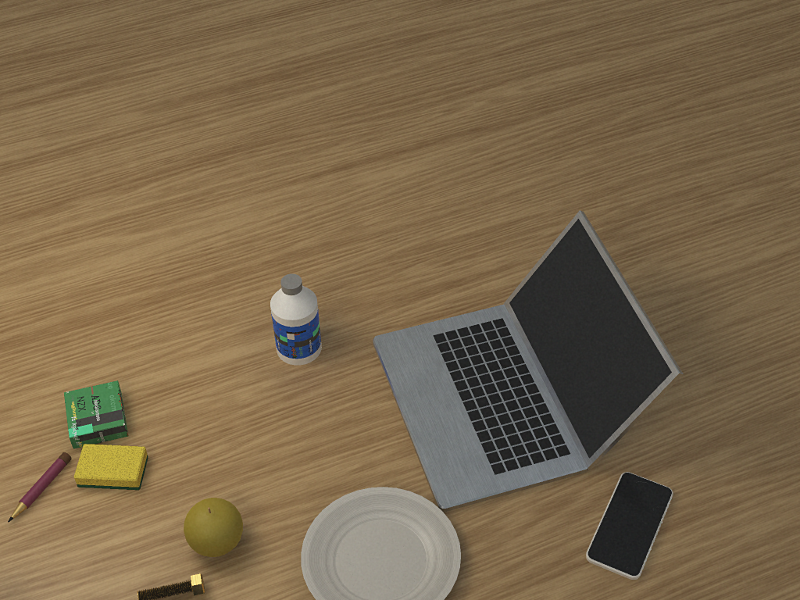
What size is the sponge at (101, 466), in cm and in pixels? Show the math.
Physical size ≈ 9.3 cm
Opposite edges: (77, 465), (145, 468)
Apparent size = sqrt((145 - 77)^2 + (468 - 465)^2) = 68 px
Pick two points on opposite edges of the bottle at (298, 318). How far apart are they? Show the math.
Physical size ≈ 6.5 cm
Opposite edges: (273, 322), (318, 316)
Apparent size = sqrt((318 - 273)^2 + (322 - 316)^2) = 45 px
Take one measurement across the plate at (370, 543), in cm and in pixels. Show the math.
Physical size ≈ 20.2 cm
Opposite edges: (303, 543), (458, 543)
Apparent size = 458 - 303 = 155 px
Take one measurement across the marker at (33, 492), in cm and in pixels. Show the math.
Physical size ≈ 12.0 cm
Opposite edges: (8, 522), (68, 454)
Apparent size = sqrt((68 - 8)^2 + (522 - 454)^2) = 91 px
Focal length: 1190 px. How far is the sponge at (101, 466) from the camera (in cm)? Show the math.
Depth = focal length * physical size / apparent size = 1190 * 9.3 / 68 = 162.8 cm
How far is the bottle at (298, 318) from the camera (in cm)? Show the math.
Depth = focal length * physical size / apparent size = 1190 * 6.5 / 45 = 171.9 cm
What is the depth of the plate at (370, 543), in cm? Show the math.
Depth = focal length * physical size / apparent size = 1190 * 20.2 / 155 = 155.1 cm
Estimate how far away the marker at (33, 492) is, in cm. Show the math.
Depth = focal length * physical size / apparent size = 1190 * 12.0 / 91 = 156.9 cm
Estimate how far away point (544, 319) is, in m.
1.75
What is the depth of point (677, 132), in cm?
212.4
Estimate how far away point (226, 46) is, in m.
2.32
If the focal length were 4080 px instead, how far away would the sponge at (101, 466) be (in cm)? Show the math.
Depth = focal length * physical size / apparent size = 4080 * 9.3 / 68 = 558.0 cm
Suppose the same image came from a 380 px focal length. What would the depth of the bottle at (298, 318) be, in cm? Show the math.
Depth = focal length * physical size / apparent size = 380 * 6.5 / 45 = 54.9 cm
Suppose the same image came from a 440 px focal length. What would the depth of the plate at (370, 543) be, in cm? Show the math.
Depth = focal length * physical size / apparent size = 440 * 20.2 / 155 = 57.3 cm
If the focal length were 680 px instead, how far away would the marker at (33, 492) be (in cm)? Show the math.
Depth = focal length * physical size / apparent size = 680 * 12.0 / 91 = 89.7 cm
